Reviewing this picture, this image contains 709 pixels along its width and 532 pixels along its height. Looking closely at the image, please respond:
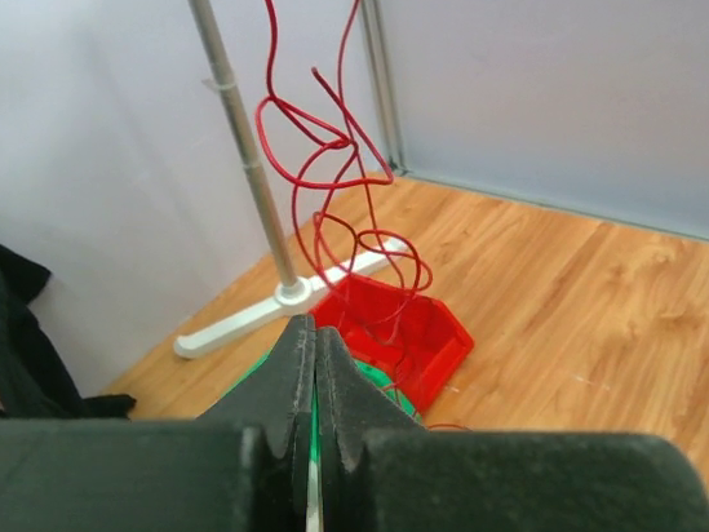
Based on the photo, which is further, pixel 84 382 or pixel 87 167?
pixel 84 382

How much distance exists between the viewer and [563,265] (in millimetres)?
785

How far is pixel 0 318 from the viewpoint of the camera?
0.300 metres

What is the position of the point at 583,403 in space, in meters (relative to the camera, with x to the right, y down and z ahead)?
(0.244, 0.148, 0.613)

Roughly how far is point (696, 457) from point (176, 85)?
28.73 inches

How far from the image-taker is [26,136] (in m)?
0.603

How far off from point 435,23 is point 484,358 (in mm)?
554

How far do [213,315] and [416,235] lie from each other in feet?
1.128

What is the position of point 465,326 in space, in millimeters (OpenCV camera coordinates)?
(142, 78, 732)

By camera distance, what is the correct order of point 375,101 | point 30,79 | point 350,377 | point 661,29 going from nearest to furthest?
point 350,377
point 30,79
point 661,29
point 375,101

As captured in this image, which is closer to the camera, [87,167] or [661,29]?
[87,167]

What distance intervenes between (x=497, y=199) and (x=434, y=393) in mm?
422

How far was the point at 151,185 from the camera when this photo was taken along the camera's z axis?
741 mm

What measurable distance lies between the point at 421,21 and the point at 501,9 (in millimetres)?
143

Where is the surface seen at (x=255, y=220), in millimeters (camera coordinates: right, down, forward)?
(-164, -75, 905)

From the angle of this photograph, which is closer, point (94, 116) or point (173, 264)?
point (94, 116)

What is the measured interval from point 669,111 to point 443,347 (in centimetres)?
46.3

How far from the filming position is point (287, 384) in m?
0.098

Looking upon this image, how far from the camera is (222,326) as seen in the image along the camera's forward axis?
791 mm

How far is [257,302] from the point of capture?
0.852 m

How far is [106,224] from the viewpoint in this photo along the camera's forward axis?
706 mm

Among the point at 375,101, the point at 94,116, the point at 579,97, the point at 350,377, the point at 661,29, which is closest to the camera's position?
the point at 350,377

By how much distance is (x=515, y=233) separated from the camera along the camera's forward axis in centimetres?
86.3
